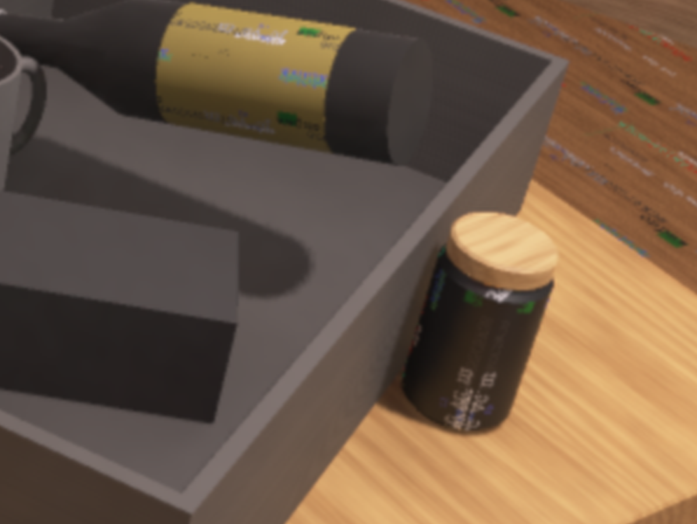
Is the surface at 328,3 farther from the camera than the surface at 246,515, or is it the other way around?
surface at 328,3
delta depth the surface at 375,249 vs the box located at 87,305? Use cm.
25.3
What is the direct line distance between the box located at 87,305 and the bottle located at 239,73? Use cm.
18.6
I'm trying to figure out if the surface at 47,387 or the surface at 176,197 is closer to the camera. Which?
surface at 47,387
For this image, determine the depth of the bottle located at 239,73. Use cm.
109.6
